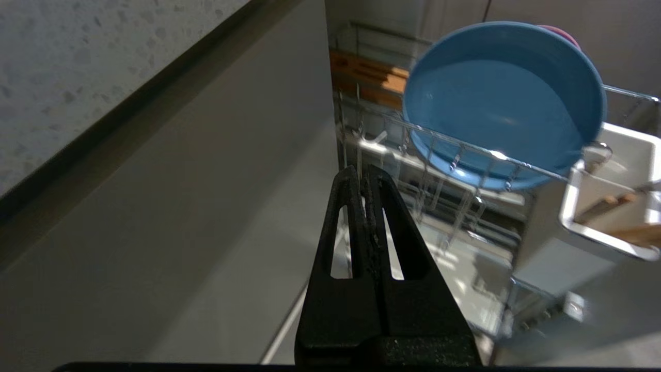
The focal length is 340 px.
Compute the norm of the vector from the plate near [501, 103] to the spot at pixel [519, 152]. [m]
0.065 m
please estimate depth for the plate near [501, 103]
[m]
0.406 m
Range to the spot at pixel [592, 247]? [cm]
35.4 cm
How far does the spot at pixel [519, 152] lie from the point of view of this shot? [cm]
41.4 cm
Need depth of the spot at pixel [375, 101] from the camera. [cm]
47.3 cm
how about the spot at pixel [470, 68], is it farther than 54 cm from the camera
nope
